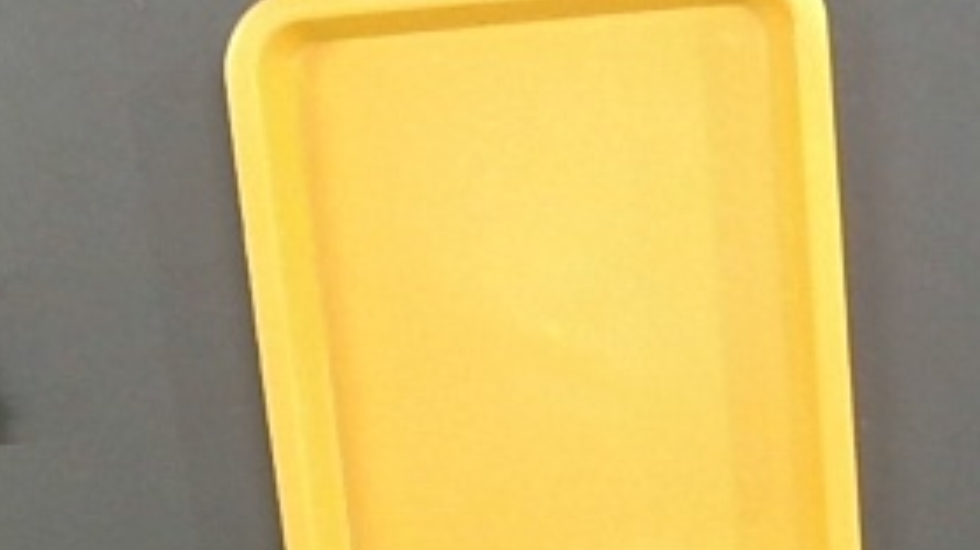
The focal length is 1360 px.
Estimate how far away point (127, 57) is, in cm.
62.6
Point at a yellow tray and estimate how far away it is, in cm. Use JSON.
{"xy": [544, 211], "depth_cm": 63.2}
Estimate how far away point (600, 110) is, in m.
0.625
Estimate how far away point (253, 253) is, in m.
0.607
